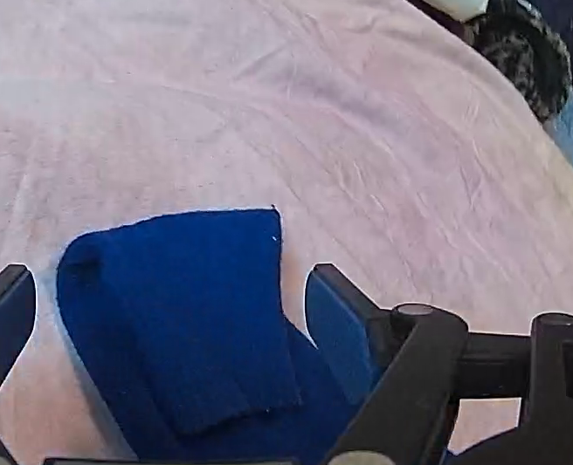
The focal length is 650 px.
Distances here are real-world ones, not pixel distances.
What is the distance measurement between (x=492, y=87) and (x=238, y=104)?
38.0cm

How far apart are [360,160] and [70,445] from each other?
254 millimetres

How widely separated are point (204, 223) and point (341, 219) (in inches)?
4.78

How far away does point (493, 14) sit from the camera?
0.75 meters

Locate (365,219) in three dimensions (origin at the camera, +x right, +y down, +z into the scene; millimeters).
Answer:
(44, -7, 359)

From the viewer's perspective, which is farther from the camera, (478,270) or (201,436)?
(478,270)

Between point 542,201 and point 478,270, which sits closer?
point 478,270

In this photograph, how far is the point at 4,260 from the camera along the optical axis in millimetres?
201

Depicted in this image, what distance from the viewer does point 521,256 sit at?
47.8 cm

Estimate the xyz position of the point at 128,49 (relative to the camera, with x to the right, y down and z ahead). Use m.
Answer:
(-0.075, -0.087, 0.297)

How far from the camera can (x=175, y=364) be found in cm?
20.1

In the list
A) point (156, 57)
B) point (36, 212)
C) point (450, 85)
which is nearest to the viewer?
point (36, 212)

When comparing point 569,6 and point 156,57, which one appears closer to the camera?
point 156,57

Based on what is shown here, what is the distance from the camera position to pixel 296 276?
0.30 m

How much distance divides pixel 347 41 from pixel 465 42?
28.9 cm

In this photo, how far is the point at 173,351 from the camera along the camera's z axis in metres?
0.20

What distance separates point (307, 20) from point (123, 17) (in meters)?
0.17

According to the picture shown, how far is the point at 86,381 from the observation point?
202 millimetres

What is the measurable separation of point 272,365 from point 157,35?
184 millimetres

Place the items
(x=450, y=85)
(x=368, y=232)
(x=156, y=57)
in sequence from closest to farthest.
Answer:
1. (x=156, y=57)
2. (x=368, y=232)
3. (x=450, y=85)

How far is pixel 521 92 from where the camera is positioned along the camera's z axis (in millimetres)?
723

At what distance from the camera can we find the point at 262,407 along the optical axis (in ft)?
0.72

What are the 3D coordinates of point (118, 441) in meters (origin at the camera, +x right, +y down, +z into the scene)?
(-0.051, 0.069, 0.200)
